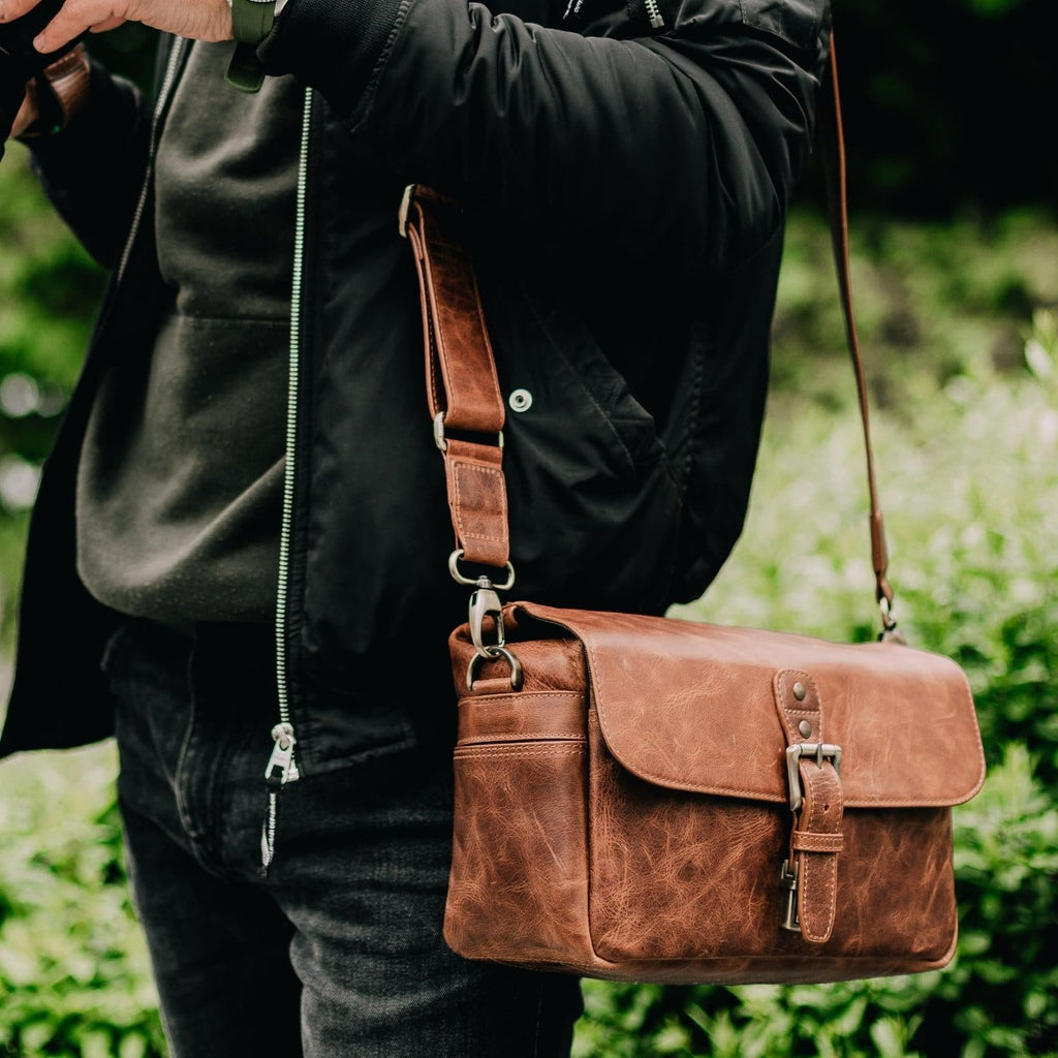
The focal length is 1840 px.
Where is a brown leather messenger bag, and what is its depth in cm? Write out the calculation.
Location: (681, 739)
Edges: (402, 212), (840, 973)
Apparent size = √((840 − 402)² + (973 − 212)²) = 878 px
Physical size ≈ 55.8 cm
Distance from the camera = focal length × physical size ÷ apparent size = 1840 × 55.8 ÷ 878 = 116.9 cm
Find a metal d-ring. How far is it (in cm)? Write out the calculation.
Location: (477, 580)
Edges: (448, 565), (514, 586)
Apparent size = √((514 − 448)² + (586 − 565)²) = 69 px
Physical size ≈ 4.3 cm
Distance from the camera = focal length × physical size ÷ apparent size = 1840 × 4.3 ÷ 69 = 114.7 cm
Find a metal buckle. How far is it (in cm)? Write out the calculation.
Location: (796, 759)
Edges: (790, 810), (826, 743)
Apparent size = √((826 − 790)² + (810 − 743)²) = 76 px
Physical size ≈ 4.9 cm
Distance from the camera = focal length × physical size ÷ apparent size = 1840 × 4.9 ÷ 76 = 118.6 cm
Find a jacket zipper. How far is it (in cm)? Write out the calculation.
Location: (282, 591)
Edges: (267, 872), (309, 89)
Apparent size = √((309 − 267)² + (872 − 89)²) = 784 px
Physical size ≈ 52.1 cm
Distance from the camera = focal length × physical size ÷ apparent size = 1840 × 52.1 ÷ 784 = 122.3 cm
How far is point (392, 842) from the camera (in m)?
1.230
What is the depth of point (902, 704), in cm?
127.9
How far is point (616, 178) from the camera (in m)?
1.155
